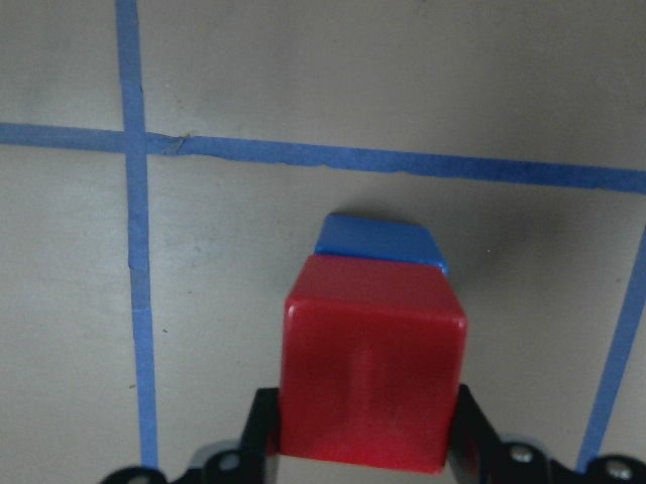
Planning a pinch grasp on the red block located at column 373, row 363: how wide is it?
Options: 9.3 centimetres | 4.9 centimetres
4.9 centimetres

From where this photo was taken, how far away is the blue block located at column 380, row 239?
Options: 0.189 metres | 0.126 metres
0.189 metres

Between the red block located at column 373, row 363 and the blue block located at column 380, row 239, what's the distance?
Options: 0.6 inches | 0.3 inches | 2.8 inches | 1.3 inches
2.8 inches

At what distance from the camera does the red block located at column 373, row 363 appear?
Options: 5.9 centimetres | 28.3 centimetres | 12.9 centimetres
12.9 centimetres

